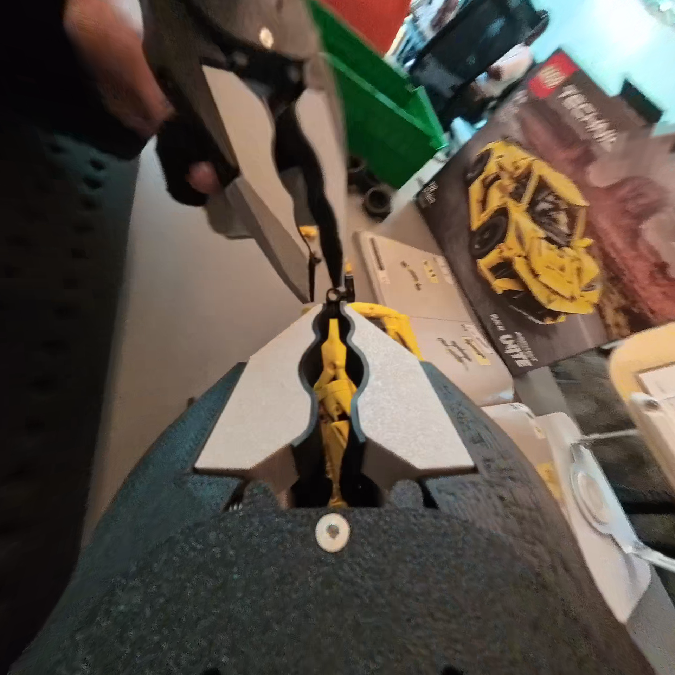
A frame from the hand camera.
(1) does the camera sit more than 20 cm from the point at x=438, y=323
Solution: yes
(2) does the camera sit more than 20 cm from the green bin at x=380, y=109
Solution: yes
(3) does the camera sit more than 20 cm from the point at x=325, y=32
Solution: yes
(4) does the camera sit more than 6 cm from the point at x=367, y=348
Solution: yes
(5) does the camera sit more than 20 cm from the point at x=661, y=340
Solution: yes
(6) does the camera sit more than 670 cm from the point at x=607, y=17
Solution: no
